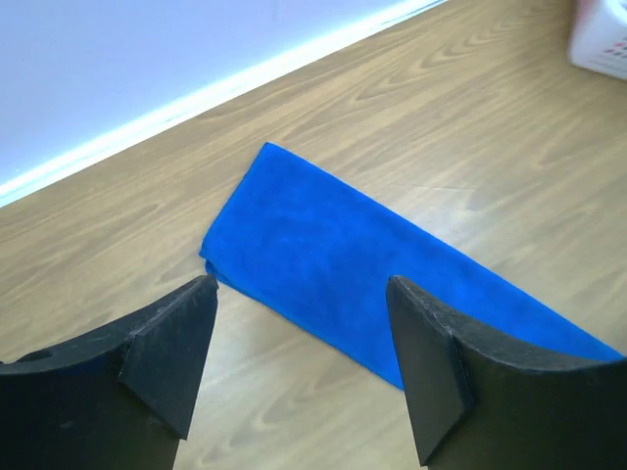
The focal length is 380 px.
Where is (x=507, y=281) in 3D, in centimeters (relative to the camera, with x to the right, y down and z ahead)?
(20.2, 4.3, 40.3)

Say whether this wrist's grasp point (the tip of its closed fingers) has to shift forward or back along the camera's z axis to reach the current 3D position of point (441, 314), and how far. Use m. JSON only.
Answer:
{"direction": "back", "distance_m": 0.049}

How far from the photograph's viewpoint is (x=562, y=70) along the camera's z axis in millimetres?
466

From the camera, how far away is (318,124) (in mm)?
425

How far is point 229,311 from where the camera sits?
0.38m

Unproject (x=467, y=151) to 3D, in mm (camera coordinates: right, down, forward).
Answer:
(172, -101, 432)

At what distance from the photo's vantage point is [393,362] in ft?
1.24

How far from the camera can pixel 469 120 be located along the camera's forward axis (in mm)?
441

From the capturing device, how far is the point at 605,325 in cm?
40.3

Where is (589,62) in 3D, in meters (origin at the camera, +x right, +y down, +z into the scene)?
(0.321, -0.210, 0.446)

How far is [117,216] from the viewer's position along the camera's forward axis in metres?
0.39

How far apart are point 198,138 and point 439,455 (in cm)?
39.0

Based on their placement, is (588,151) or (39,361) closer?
(39,361)

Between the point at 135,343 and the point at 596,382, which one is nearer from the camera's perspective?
the point at 596,382

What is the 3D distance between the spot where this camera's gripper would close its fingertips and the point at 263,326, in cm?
24.0

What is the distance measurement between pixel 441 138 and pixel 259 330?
0.950 feet

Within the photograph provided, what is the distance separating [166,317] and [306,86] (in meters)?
0.39

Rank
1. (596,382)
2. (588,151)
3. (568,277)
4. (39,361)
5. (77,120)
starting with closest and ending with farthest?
1. (596,382)
2. (39,361)
3. (77,120)
4. (568,277)
5. (588,151)

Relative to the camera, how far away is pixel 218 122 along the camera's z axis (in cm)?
41.6

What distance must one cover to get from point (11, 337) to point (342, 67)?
439 millimetres

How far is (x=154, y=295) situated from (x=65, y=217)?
0.12 metres

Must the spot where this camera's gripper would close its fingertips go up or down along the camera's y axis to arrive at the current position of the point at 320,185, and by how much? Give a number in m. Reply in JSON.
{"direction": "up", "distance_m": 0.074}

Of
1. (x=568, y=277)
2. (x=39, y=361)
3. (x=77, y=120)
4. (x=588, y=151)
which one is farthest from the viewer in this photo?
(x=588, y=151)

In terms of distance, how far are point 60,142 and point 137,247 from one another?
0.12 metres

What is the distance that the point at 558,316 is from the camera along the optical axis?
1.308ft

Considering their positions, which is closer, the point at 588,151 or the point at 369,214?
the point at 369,214

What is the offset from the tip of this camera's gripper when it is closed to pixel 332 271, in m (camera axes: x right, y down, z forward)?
(0.022, 0.016, 0.242)
